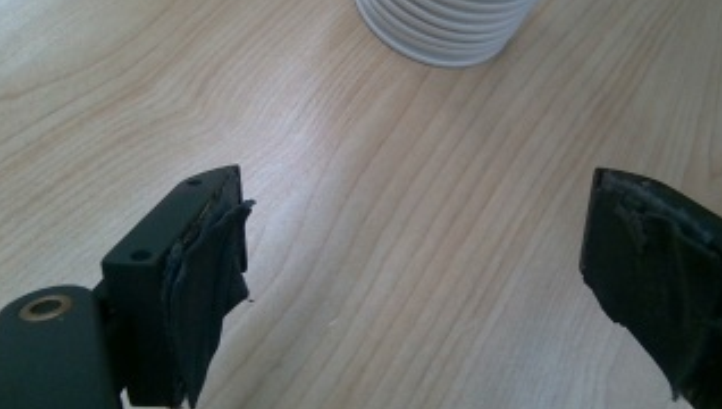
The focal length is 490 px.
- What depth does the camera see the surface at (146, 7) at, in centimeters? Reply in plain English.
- The surface at (146, 7) has a depth from the camera of 18.0 cm.
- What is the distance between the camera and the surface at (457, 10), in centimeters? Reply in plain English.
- The camera sees the surface at (457, 10) at a depth of 17.0 cm.
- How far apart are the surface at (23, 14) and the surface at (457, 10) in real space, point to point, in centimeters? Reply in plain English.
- The Euclidean distance from the surface at (23, 14) to the surface at (457, 10) measures 15.0 cm.
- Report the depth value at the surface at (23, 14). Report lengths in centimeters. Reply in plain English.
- The surface at (23, 14) sits 16.9 cm from the camera.
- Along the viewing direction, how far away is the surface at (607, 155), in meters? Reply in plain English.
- The depth of the surface at (607, 155) is 0.198 m.
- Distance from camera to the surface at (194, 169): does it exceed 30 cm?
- no
